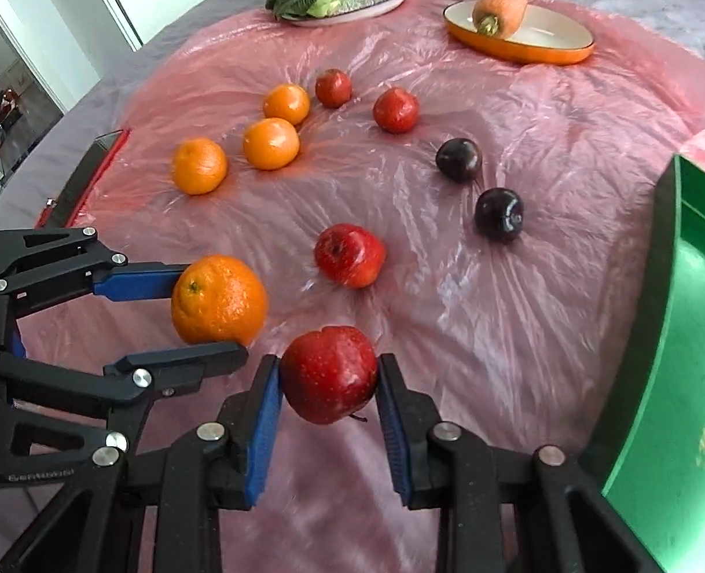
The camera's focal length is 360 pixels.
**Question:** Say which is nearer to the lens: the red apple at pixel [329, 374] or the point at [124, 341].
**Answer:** red apple at pixel [329, 374]

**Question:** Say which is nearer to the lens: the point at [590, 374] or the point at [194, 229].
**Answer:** point at [590, 374]

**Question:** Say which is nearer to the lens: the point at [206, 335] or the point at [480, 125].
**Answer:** point at [206, 335]

